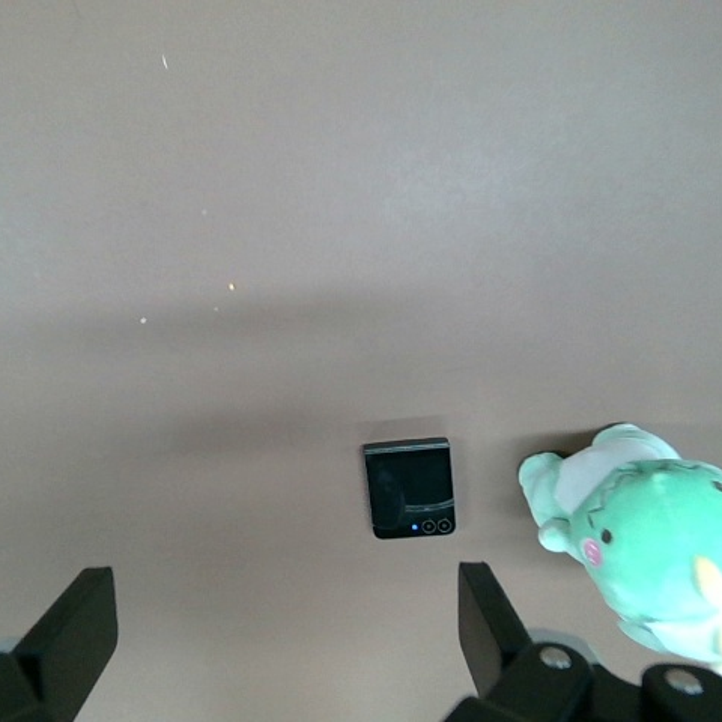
Q1. Towing the plush toy seen at 680,557 and the black phone seen at 406,473 away from the lens together, is the plush toy seen at 680,557 the trailing one?
A1. yes

Q2. With x increasing rightward in the image, would sorting the list [the black phone seen at 406,473, the plush toy seen at 680,557] by ascending x leave it unchanged?
A2. yes

Q3. If someone accidentally deleted half the image and the plush toy seen at 680,557 survived, which half went, right or left?
A3. left

